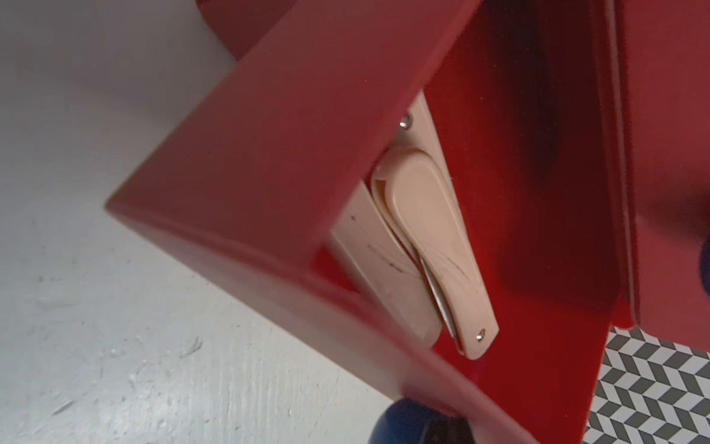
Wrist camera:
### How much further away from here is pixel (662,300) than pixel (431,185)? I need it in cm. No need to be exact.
The camera's distance to pixel (662,300) is greater than its distance to pixel (431,185) by 2 centimeters.

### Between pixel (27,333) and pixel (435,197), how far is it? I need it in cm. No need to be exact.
Pixel (27,333) lies at a distance from pixel (435,197) of about 13 centimeters.

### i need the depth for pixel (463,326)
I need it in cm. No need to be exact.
By my estimate, pixel (463,326) is 16 centimeters from the camera.

